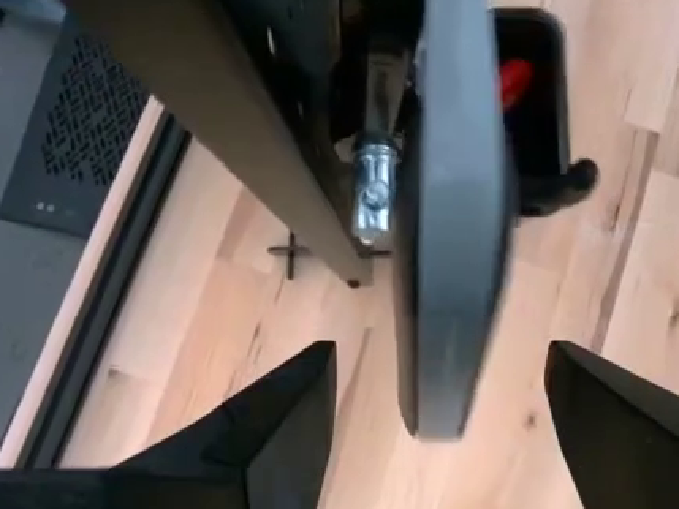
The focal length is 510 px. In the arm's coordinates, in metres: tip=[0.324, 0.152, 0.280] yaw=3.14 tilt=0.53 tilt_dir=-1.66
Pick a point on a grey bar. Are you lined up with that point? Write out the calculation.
Grey bar: pixel (448, 225)
Going straight down, the gripper lands at: (401, 370)
Offset right in the picture ≈ -0.006 m (measured parallel to the ground, though from here the point appears right of the landing spot)
Offset up in the picture ≈ 0.018 m
Picture right, in the arm's axes = (cos(yaw), sin(yaw)) = (cos(3.14), sin(3.14)) = (-1.000, 0.002)
Picture up, in the arm's axes = (-sin(yaw), cos(yaw)) = (-0.002, -1.000)
Move = offset right × picture right + offset up × picture up = -0.006 × (-1.000, 0.002) + 0.018 × (-0.002, -1.000) = (0.006, -0.018) m
Target = tip + move = (0.324, 0.152) + (0.006, -0.018) = (0.330, 0.134) m
Length of the move = √(0.006² + (-0.018)²) = 0.019 m
Lined up (within 0.02 m)? 0.019 < 0.02, so yes
